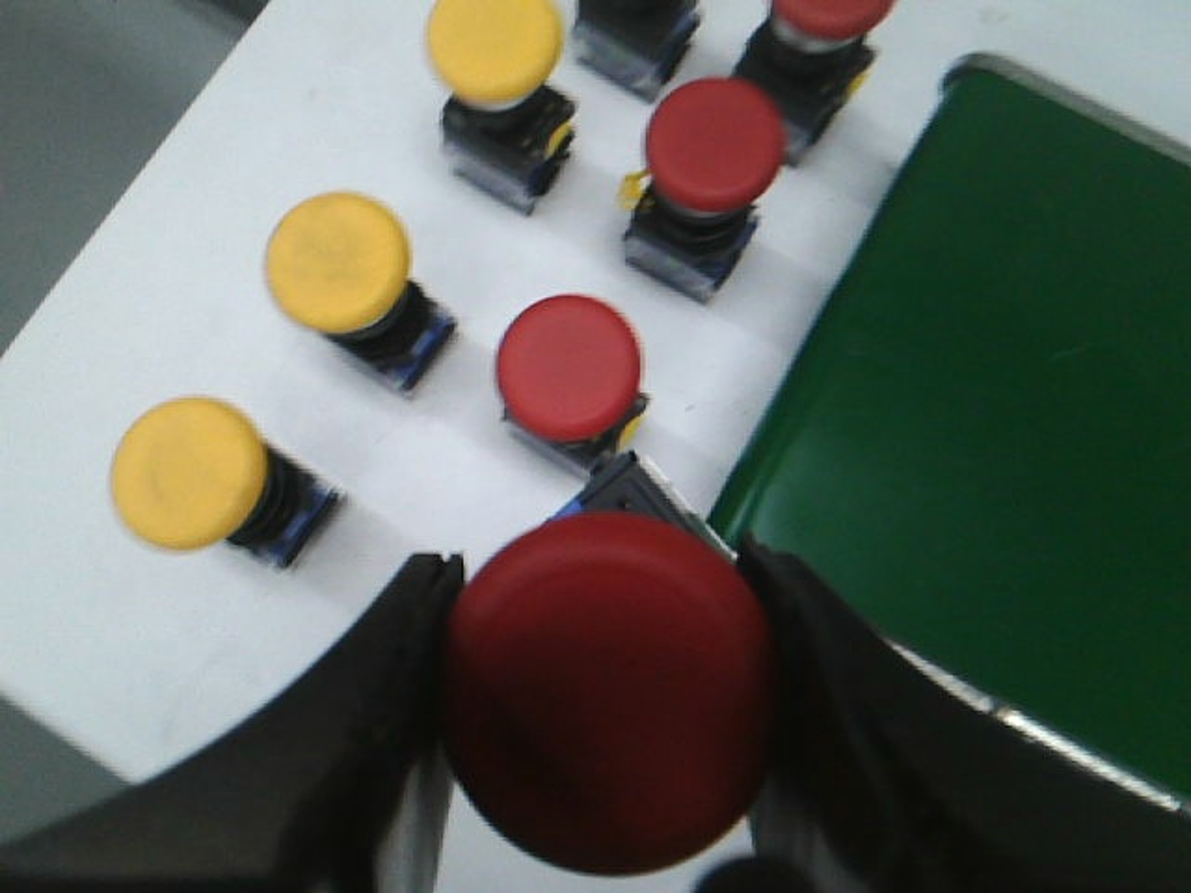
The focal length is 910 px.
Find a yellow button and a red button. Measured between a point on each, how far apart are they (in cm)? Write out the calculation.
Yellow button: at (192, 460), depth ≈ 22.6 cm
Red button: at (609, 678), depth ≈ 10.0 cm
Offset in the image plane ≈ 10.2 cm
Depth offset = 22.6 − 10.0 = 12.6 cm
Straight-line distance = √(offset in the image plane² + depth offset²) = √(10.2² + 12.6²) = 16.2 cm
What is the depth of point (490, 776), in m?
0.101
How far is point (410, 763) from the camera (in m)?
0.089
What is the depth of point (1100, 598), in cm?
22.2
